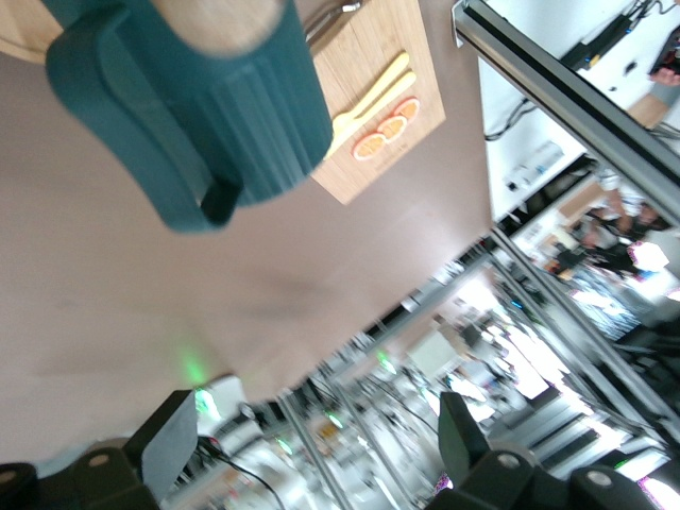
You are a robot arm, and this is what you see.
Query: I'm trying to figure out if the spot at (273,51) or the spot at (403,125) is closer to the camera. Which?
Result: The spot at (273,51).
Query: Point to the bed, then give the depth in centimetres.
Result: Not in view.
